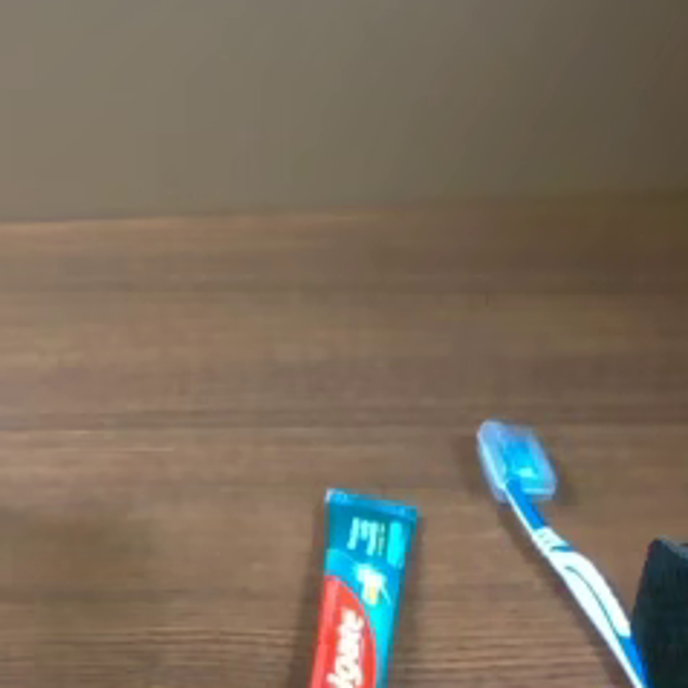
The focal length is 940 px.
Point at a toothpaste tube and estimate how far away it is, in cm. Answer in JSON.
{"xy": [371, 524], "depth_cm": 34.8}
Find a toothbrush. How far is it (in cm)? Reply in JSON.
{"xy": [518, 469], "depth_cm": 37.2}
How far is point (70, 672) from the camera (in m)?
0.306
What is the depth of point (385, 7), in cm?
57.4
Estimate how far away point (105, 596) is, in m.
0.335
